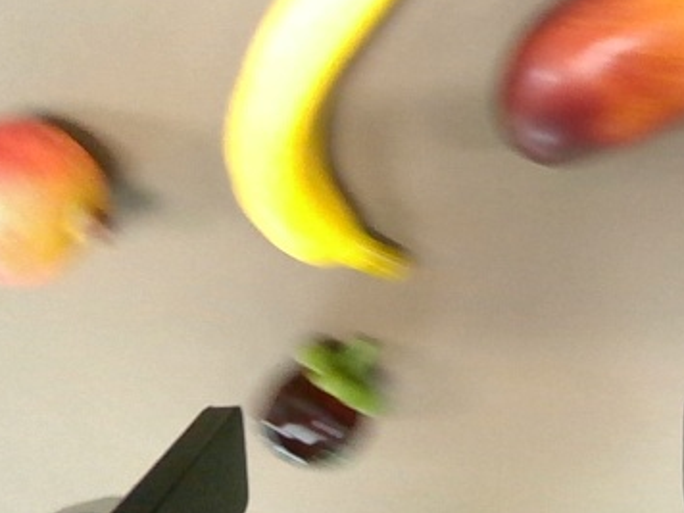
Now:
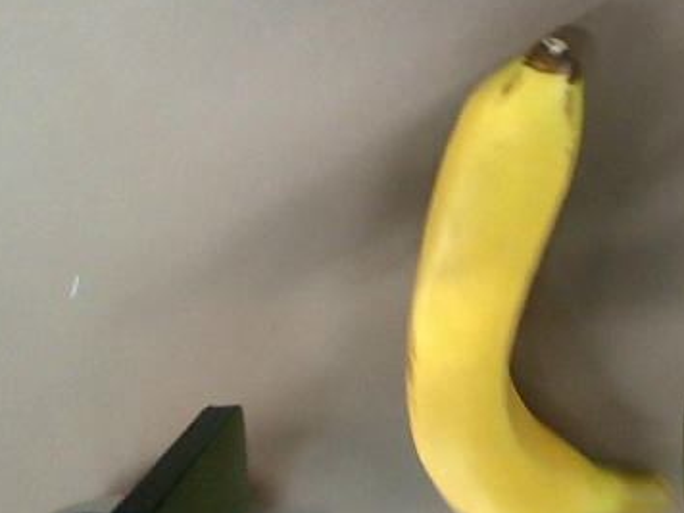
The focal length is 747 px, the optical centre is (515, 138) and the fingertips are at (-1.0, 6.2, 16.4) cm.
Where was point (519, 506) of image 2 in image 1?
[295, 232]
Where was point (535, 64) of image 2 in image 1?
out of view
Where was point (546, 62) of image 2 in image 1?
out of view
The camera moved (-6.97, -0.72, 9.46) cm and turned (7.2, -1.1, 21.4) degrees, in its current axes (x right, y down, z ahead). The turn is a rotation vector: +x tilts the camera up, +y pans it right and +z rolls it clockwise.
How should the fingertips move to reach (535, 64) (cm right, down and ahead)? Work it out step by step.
Same point in image 1: out of view, so can't triangulate
Depth by eye: about 20.2 cm
Right of the camera = (x - centre x) * depth / focal length = (535 - 515) * 20.2 / 747 = 0.5 cm
Down from the camera = (y - centre y) * depth / focal length = (64 - 138) * 20.2 / 747 = -2.0 cm
From the fingertips = (right, down, depth) - fingertips = (0.5, -2.0, 20.2) - (-1.0, 6.2, 16.4) = (1.5, -8.2, 3.8) cm
If I closed now, would that point be between the fingertips? no
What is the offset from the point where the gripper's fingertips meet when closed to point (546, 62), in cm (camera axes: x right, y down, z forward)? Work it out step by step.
Same point in image 1: out of view, so can't triangulate
Depth by eye: about 20.2 cm
Right of the camera = (x - centre x) * depth / focal length = (546 - 515) * 20.2 / 747 = 0.8 cm
Down from the camera = (y - centre y) * depth / focal length = (62 - 138) * 20.2 / 747 = -2.1 cm
From the fingertips = (right, down, depth) - fingertips = (0.8, -2.1, 20.2) - (-1.0, 6.2, 16.4) = (1.8, -8.3, 3.8) cm
If I closed now, would that point be between the fingertips? no
